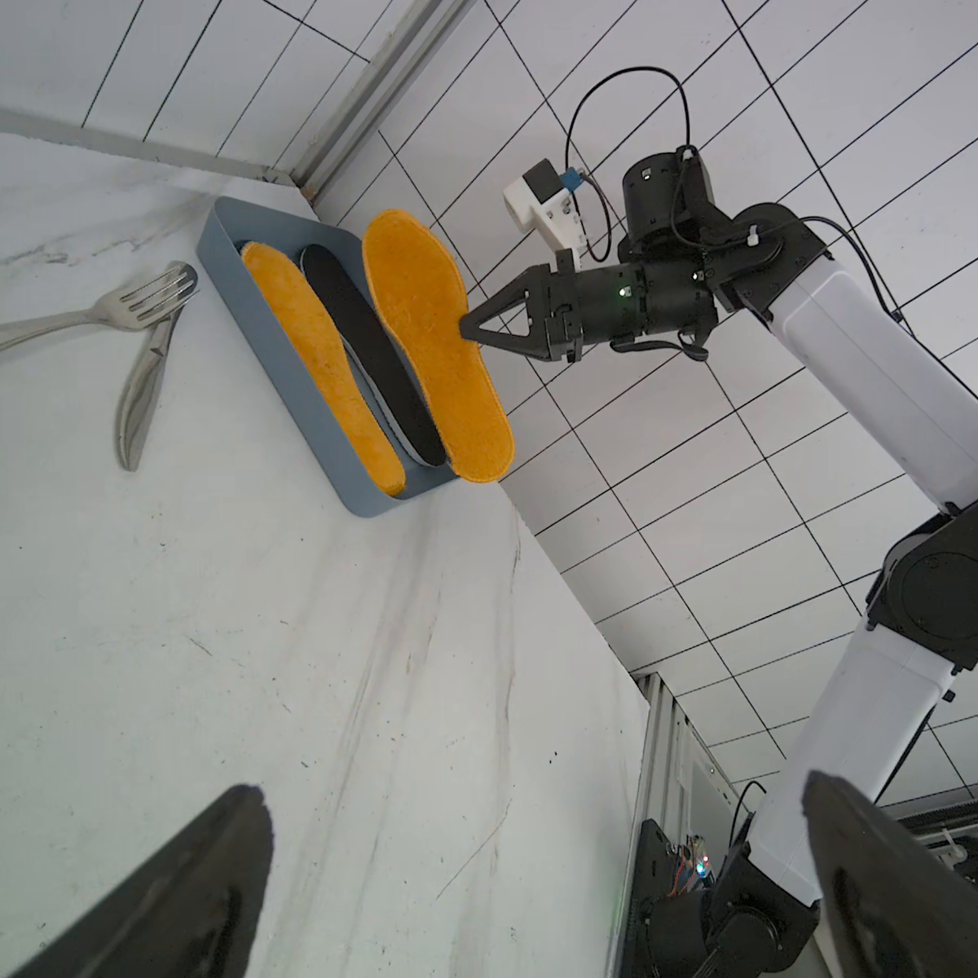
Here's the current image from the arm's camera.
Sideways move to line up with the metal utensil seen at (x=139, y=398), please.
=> 9.3 in to the left
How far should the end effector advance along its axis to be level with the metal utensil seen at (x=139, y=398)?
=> approximately 10.5 in
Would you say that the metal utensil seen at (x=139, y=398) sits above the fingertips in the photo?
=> yes
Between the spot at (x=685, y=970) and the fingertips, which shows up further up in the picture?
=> the fingertips
